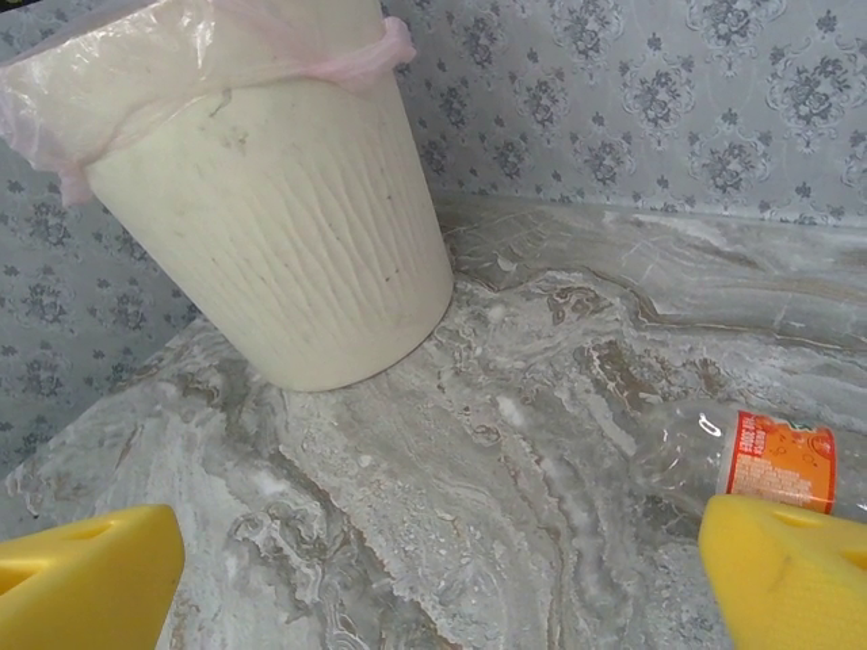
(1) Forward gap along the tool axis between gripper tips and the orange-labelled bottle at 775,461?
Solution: 13 centimeters.
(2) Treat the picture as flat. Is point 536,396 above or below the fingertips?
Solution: In the picture, point 536,396 is above the fingertips.
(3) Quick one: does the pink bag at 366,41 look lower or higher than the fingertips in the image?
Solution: The pink bag at 366,41 is higher in the image.
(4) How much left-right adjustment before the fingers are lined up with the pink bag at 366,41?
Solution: Roughly 4 centimeters left.
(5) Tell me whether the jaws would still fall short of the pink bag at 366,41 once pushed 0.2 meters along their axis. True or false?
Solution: True.
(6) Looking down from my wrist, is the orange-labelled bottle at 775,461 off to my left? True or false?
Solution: False.
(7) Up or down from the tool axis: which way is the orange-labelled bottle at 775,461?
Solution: Go down.
